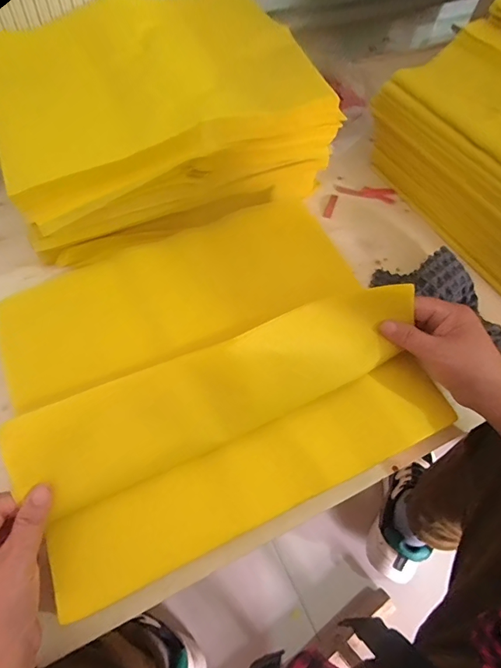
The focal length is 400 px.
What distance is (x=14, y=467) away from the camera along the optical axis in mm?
283

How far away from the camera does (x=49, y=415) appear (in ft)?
0.968

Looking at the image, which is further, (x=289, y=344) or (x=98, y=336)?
(x=98, y=336)

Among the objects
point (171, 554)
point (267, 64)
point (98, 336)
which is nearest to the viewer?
point (171, 554)

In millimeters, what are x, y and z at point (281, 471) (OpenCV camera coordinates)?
(26, 117, 335)

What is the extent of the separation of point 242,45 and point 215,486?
19.36 inches

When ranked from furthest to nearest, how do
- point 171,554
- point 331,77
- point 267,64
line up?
point 331,77 > point 267,64 > point 171,554

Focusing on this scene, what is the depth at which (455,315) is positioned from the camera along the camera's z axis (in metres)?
0.347

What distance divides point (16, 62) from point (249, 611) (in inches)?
32.33

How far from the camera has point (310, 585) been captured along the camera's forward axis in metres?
0.678

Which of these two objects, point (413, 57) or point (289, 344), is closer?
point (289, 344)

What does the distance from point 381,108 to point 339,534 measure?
0.683 metres

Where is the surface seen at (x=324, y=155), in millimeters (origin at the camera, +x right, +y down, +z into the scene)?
(91, -219, 494)

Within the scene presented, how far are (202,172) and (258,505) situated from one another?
0.346 m

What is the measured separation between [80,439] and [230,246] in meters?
0.250

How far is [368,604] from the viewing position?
2.169ft

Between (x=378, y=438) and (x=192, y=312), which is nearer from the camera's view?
(x=378, y=438)

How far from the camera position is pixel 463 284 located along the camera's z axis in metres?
0.451

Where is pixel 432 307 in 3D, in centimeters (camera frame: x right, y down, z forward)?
(16.2, -2.3, 35.8)

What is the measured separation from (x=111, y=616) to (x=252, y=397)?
0.689 ft

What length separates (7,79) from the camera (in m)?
0.411

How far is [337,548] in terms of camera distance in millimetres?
713

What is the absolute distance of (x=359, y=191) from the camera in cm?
56.5
